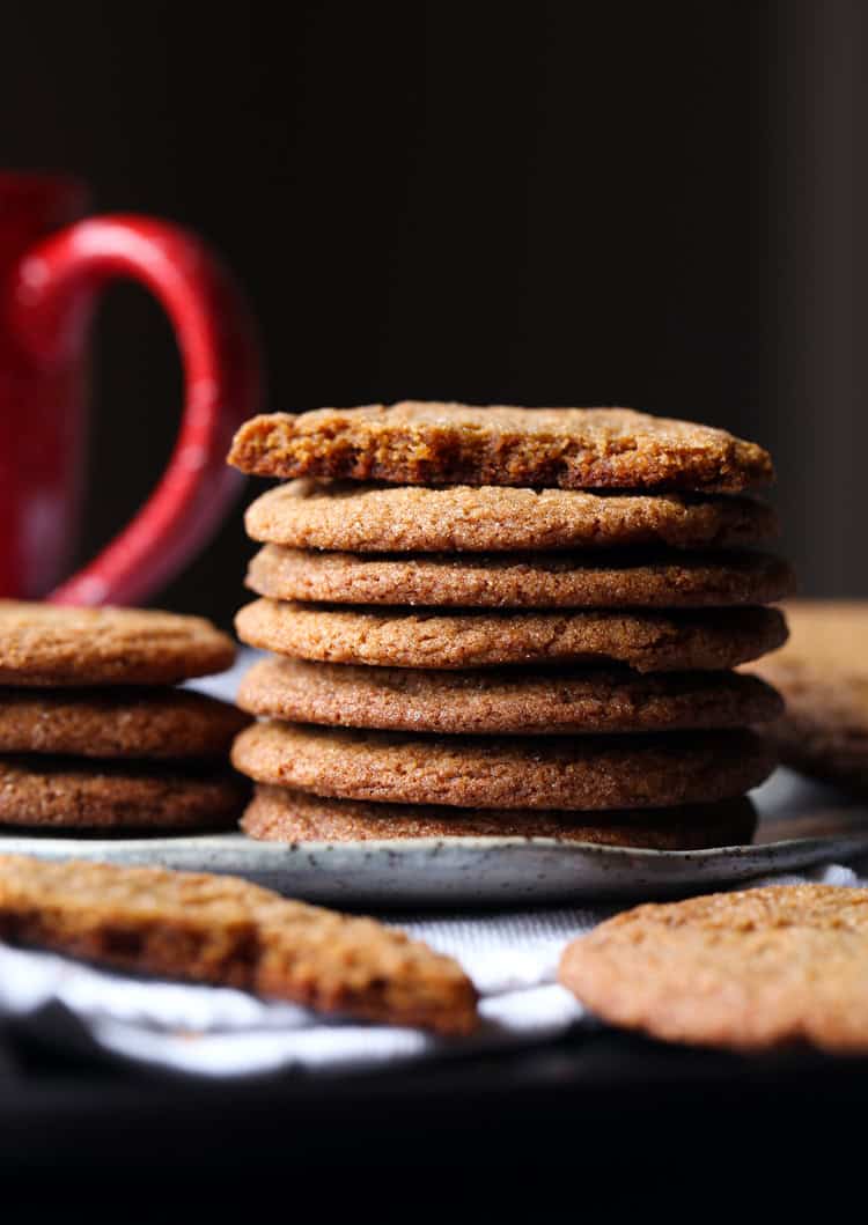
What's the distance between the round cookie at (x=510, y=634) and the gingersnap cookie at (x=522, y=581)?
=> ~0.7 centimeters
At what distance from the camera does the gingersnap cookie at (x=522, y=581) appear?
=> ~33.3 centimeters
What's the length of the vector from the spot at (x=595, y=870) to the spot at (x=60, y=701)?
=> ~8.6 centimeters
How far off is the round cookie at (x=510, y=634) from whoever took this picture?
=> ~33.5 centimeters
